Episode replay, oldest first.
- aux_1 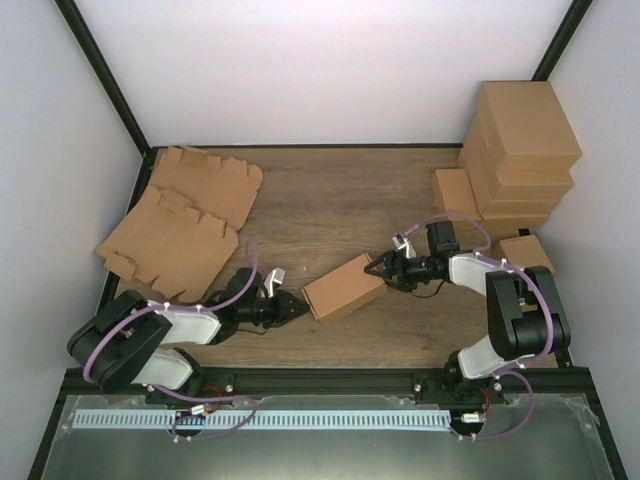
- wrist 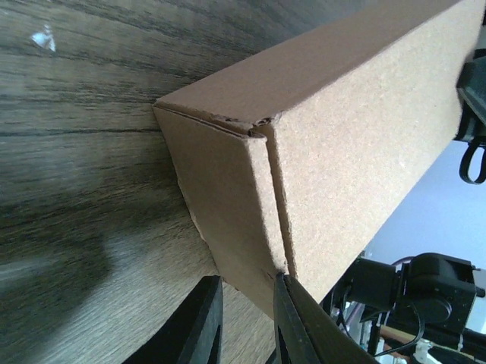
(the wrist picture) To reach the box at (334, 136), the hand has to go right.
